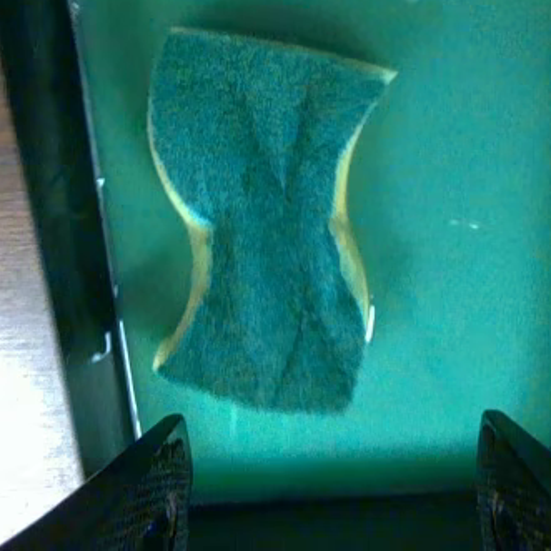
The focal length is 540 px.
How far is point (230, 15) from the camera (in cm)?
17.2
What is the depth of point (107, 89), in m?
0.176
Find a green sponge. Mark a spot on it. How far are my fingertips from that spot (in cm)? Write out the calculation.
Where the fingertips would meet: at (333, 444), depth ≈ 9.5 cm
Green sponge: at (260, 104), depth ≈ 15.3 cm
Forward = object depth − fingertip depth = 15.3 − 9.5 = 5.8 cm
Right of the fingertips ≈ -2.1 cm
Down from the fingertips ≈ -7.6 cm
Distance = √(forward² + right² + down²) = √(5.8² + (-2.1)² + (-7.6)²) = 9.8 cm
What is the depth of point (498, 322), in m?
0.209
